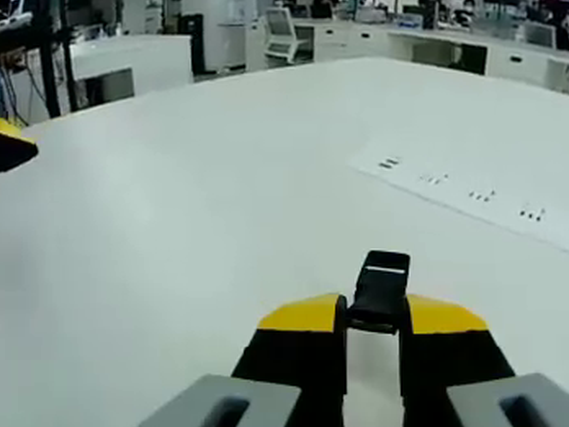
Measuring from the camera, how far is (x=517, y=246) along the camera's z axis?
0.611ft

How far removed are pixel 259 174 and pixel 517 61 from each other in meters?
2.094

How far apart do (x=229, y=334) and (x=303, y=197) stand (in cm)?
13.4

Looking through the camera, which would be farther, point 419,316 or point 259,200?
point 259,200

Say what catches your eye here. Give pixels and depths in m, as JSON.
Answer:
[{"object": "flat white strip", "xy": [520, 208], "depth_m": 0.222}, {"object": "white bench", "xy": [180, 234], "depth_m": 0.228}]

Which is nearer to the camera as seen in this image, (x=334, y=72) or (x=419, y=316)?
(x=419, y=316)

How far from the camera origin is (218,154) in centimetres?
34.2

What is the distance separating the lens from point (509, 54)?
1615mm

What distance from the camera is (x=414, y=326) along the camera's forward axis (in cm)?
9.1

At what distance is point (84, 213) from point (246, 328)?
0.179 meters

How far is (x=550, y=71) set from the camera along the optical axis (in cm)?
150.9

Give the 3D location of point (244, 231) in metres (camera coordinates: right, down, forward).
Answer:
(-0.027, 0.012, 0.229)

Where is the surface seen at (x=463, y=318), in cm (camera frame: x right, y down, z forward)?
(5.1, 3.4, 9.0)

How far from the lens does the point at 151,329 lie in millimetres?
159

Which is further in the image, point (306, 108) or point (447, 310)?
point (306, 108)

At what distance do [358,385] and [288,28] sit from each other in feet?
11.475

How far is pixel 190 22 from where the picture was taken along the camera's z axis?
4.284 meters

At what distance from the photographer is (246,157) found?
33.3 cm
